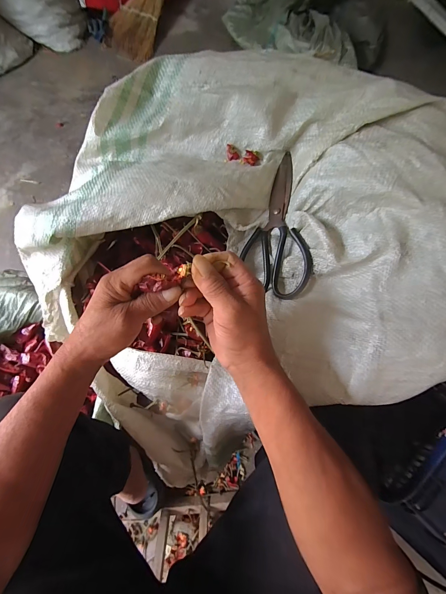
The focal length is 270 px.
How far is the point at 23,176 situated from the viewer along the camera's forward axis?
1044mm

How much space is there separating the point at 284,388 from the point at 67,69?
1.69m

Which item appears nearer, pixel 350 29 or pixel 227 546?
pixel 227 546

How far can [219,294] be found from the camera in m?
0.26

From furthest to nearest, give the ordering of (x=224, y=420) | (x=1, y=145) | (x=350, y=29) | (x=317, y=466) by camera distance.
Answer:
1. (x=350, y=29)
2. (x=1, y=145)
3. (x=224, y=420)
4. (x=317, y=466)

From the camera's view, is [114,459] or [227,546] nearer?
[227,546]

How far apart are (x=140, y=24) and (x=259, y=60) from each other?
129.3 centimetres

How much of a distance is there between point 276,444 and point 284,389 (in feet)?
0.18

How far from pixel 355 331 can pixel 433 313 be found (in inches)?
3.06

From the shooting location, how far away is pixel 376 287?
0.32 metres

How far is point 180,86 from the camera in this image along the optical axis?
0.39m

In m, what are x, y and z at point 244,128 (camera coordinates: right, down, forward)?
(0.029, -0.234, 0.378)

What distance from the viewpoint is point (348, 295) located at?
0.33 meters

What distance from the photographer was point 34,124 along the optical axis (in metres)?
1.13

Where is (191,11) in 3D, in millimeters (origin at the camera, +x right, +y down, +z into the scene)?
(-150, -1373, 1315)

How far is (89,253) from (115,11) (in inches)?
60.11

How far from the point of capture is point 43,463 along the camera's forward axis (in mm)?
262

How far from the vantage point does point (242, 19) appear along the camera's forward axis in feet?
3.90

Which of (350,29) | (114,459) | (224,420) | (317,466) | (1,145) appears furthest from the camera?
(350,29)

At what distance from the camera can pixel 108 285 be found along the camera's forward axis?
261mm

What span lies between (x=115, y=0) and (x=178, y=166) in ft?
5.04

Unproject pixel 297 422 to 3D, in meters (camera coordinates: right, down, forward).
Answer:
(0.071, 0.120, 0.261)

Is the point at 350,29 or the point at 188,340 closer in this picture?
the point at 188,340
